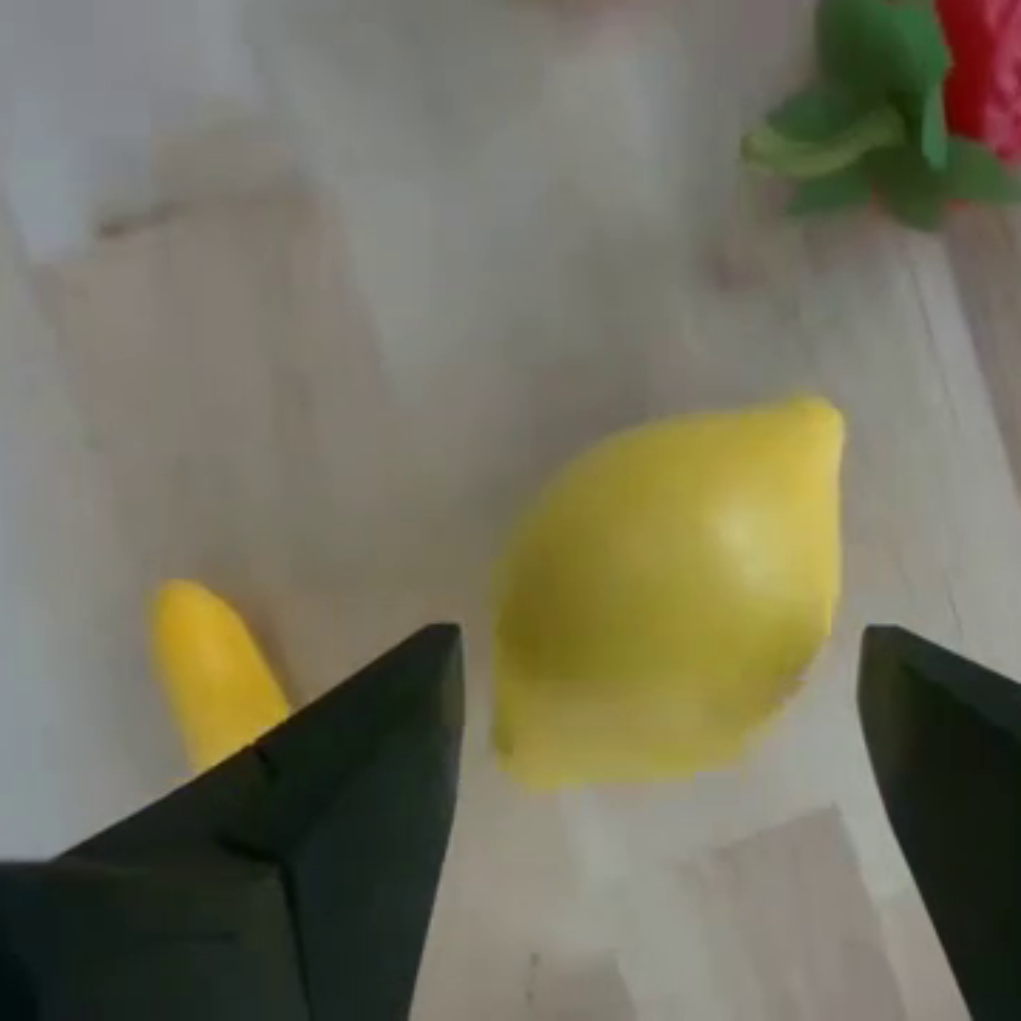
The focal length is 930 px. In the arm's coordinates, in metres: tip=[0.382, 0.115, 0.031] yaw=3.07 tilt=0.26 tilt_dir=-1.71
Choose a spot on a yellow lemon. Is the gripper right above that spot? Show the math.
Yellow lemon: pixel (673, 594)
Spot straight below the gripper: (690, 665)
Offset right in the image ≈ -0.002 m
Offset up in the image ≈ 0.009 m
Image right, in the arm's axes = (cos(yaw), sin(yaw)) = (cos(3.07), sin(3.07)) = (-0.997, 0.072)
Image up, in the arm's axes = (-sin(yaw), cos(yaw)) = (-0.072, -0.997)
Move = offset right × image right + offset up × image up = -0.002 × (-0.997, 0.072) + 0.009 × (-0.072, -0.997) = (0.001, -0.009) m
Target = tip + move = (0.382, 0.115) + (0.001, -0.009) = (0.383, 0.106) m
Distance to move = √(0.001² + (-0.009)²) = 0.009 m
Lined up (within 0.02 m)? 0.009 < 0.02, so yes
